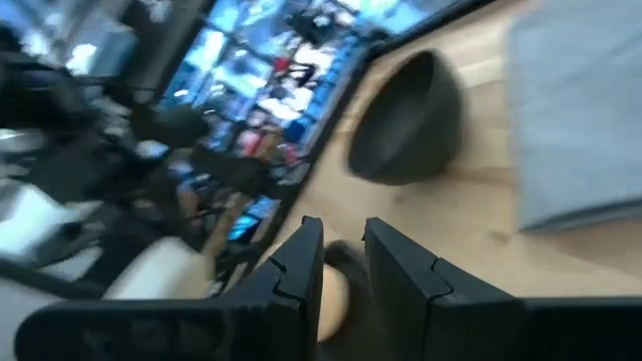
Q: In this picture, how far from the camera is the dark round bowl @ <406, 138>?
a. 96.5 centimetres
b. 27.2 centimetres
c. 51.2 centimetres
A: b
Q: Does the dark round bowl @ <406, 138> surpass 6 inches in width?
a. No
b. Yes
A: a
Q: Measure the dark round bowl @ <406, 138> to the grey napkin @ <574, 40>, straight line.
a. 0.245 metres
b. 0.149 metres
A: b
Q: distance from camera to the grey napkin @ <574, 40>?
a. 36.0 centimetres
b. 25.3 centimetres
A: b
